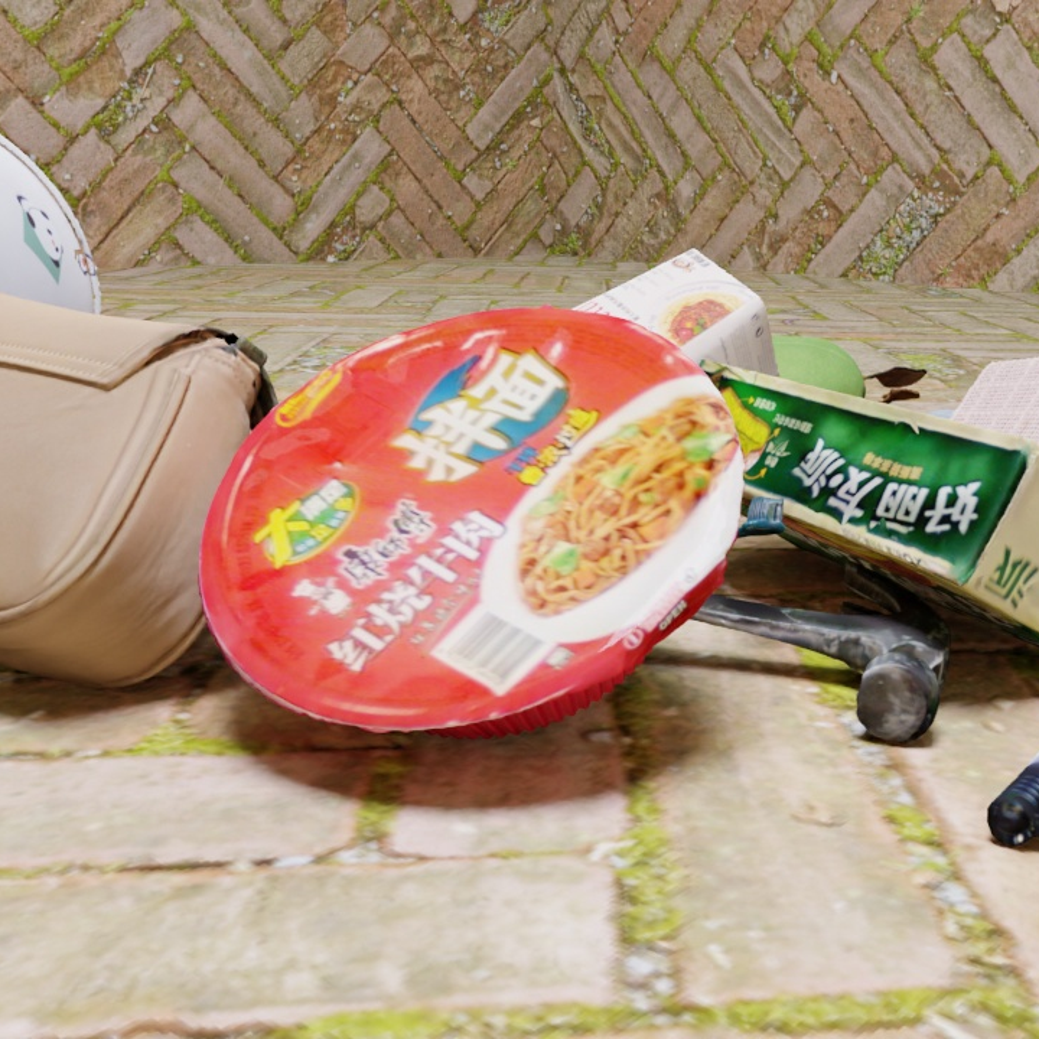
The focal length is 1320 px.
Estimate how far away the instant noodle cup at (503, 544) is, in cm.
48.1
